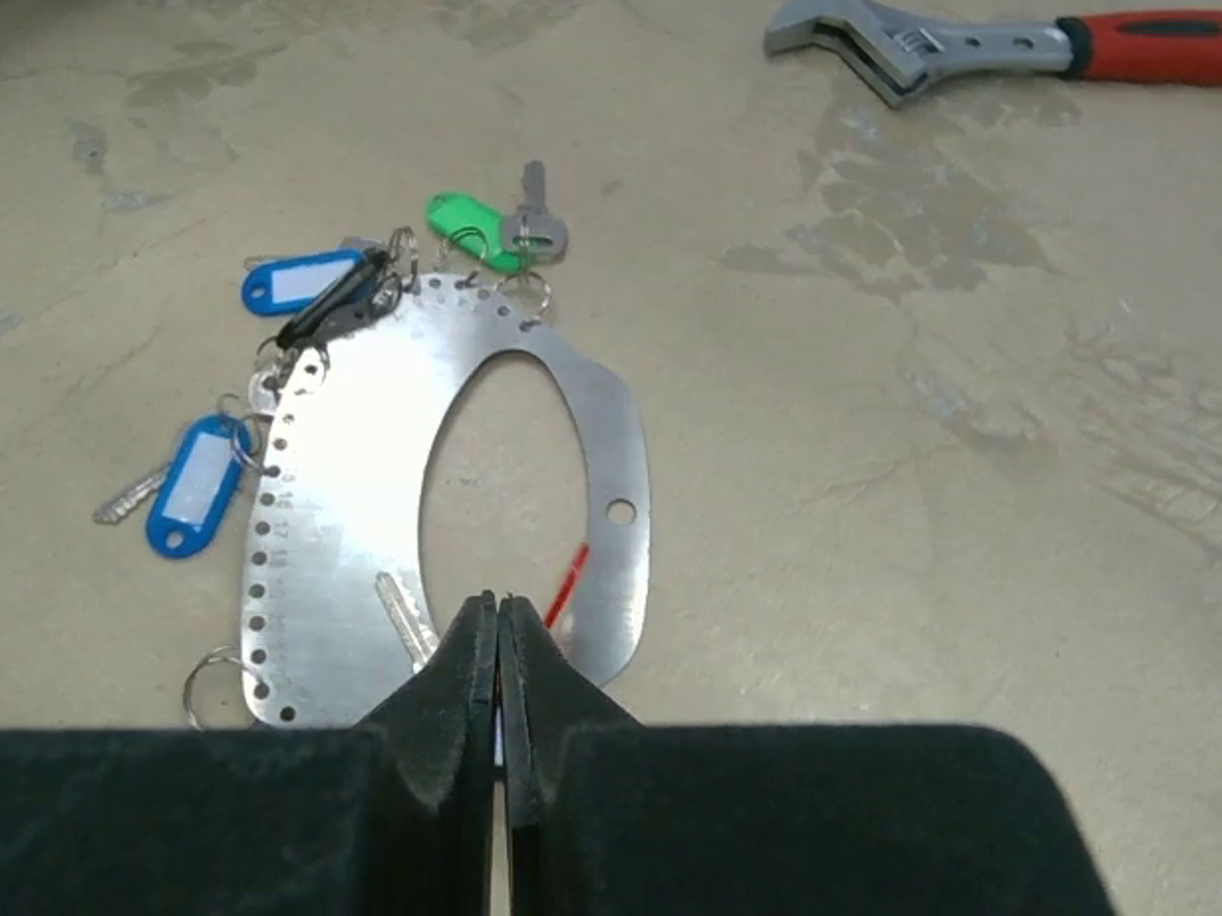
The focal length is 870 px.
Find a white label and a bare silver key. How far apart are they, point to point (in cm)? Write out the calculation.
White label: pixel (199, 479), depth ≈ 26.9 cm
Bare silver key: pixel (533, 231), depth ≈ 32.0 cm
Difference in the image plane ≈ 13.9 cm
Depth difference = 32.0 - 26.9 = 5.1 cm
Total distance = √(difference in the image plane² + depth difference²) = √(13.9² + 5.1²) = 14.8 cm
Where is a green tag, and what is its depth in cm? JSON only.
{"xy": [461, 219], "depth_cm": 32.4}
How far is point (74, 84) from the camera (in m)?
0.380
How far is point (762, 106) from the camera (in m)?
0.356
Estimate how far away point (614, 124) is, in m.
0.353
